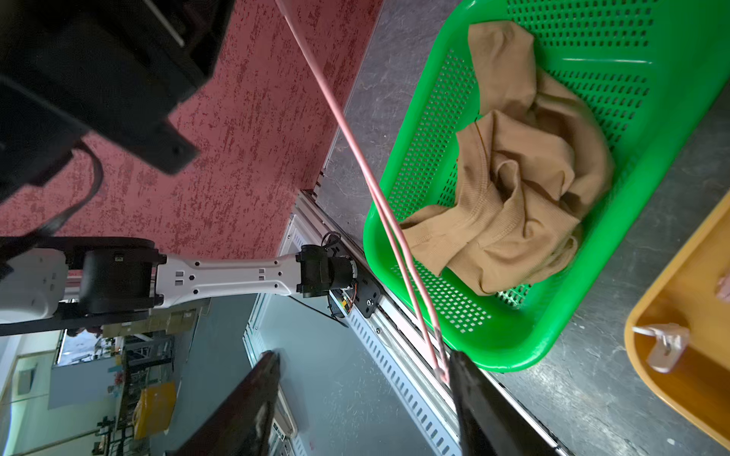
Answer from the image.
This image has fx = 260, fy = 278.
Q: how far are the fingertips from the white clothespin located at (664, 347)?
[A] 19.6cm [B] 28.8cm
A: B
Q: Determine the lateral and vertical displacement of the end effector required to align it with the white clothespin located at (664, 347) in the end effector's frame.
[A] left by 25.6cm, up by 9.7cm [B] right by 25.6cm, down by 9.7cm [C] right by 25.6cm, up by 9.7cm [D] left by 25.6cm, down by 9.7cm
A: B
